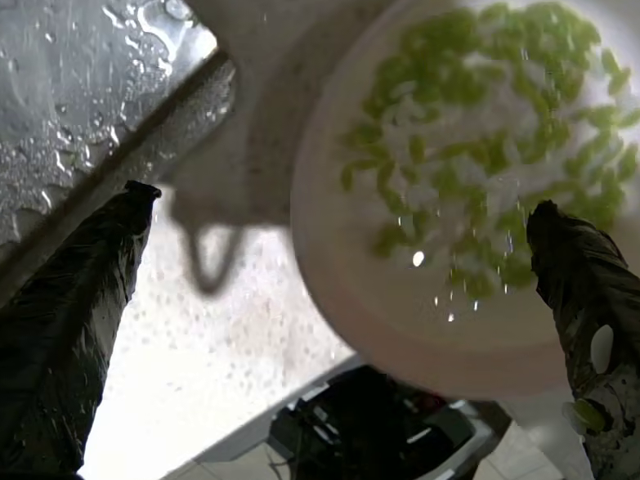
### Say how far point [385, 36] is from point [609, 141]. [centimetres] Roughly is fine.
8

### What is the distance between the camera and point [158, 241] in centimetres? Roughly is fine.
19

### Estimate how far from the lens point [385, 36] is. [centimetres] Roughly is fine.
16

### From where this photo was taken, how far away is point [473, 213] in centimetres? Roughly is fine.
18

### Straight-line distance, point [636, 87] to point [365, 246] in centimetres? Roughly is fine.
10

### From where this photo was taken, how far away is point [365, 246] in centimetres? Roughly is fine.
19

